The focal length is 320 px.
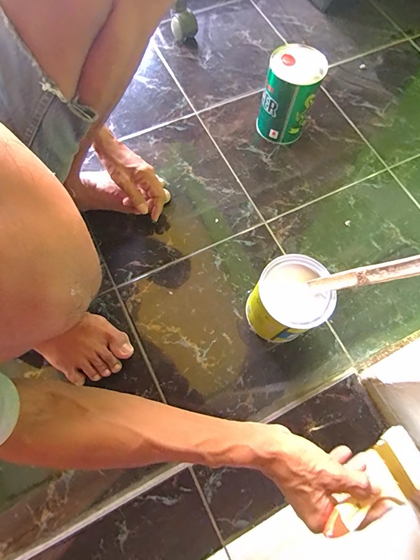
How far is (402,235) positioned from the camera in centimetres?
61.0

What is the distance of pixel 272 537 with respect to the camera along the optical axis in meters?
0.429

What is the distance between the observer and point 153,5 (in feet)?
0.935

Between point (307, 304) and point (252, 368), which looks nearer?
point (307, 304)

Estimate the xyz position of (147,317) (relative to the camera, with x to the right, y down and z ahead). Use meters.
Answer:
(-0.106, 0.064, 0.532)

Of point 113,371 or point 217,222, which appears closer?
point 113,371

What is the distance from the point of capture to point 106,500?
1.441 ft

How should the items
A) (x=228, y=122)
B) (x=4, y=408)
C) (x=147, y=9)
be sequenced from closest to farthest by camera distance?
(x=4, y=408)
(x=147, y=9)
(x=228, y=122)

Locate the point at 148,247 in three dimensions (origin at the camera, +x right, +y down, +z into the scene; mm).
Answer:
(-113, -60, 578)

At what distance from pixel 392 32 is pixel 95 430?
109.3 cm

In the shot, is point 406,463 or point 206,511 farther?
point 206,511

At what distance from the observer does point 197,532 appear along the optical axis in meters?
0.423

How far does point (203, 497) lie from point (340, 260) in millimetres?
439

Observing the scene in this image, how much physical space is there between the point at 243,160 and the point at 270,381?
1.425 ft

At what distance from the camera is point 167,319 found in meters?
0.532

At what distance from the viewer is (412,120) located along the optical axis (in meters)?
0.708

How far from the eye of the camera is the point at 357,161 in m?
0.660

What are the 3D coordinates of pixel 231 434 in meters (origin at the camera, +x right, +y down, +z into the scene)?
(0.022, 0.159, 0.326)

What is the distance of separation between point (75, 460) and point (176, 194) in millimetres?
472

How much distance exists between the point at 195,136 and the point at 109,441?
1.937 feet

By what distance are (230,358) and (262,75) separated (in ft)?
2.131

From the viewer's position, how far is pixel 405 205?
63.6 cm

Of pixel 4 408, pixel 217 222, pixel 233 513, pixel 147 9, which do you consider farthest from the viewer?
pixel 217 222
